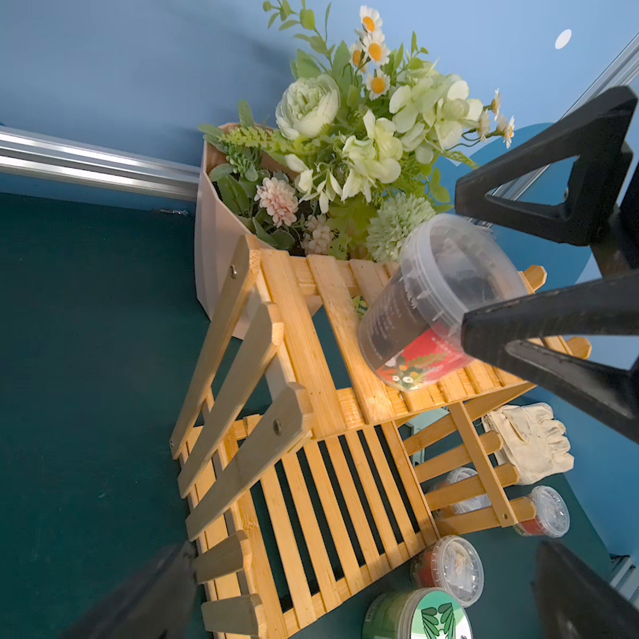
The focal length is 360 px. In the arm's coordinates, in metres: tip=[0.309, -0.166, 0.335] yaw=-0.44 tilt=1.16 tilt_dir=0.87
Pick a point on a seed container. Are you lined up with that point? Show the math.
Seed container: at (435, 297)
Where the gripper would land if it went straight down: (183, 601)
Error right in the picture ~ 0.023 m
Error up in the picture ~ 0.080 m
Picture right, in the arm's axes = (cos(yaw), sin(yaw)) = (cos(-0.44), sin(-0.44)) = (0.905, -0.426)
Picture up, in the arm's axes = (-sin(yaw), cos(yaw)) = (0.426, 0.905)
Move = error right * picture right + error up * picture up = 0.023 * (0.905, -0.426) + 0.080 * (0.426, 0.905) = (0.055, 0.063) m
Target = tip + move = (0.309, -0.166) + (0.055, 0.063) = (0.364, -0.103) m
Length of the move = sqrt(0.055**2 + 0.063**2) = 0.084 m
Lined up (within 0.02 m)? 0.084 >= 0.02, so no
